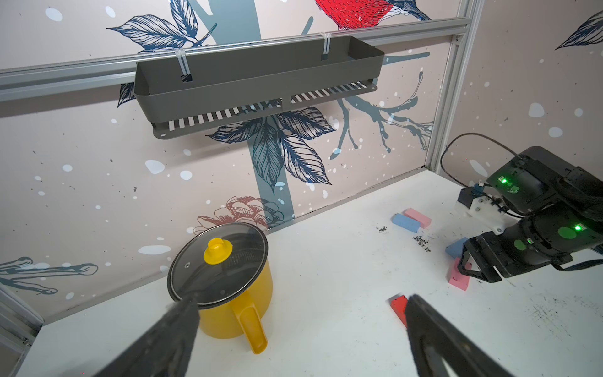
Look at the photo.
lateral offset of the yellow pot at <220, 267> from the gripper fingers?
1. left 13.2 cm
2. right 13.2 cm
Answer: 1. left 13.2 cm
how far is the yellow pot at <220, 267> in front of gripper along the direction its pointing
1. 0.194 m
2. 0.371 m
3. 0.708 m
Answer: 1. 0.194 m
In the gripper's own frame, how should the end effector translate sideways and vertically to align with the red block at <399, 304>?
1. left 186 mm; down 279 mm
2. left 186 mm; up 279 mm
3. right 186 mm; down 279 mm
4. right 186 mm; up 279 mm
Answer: 3. right 186 mm; down 279 mm
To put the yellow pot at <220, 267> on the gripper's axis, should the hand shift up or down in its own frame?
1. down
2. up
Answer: 1. down
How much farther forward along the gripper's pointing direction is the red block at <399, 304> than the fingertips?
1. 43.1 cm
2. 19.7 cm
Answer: 2. 19.7 cm
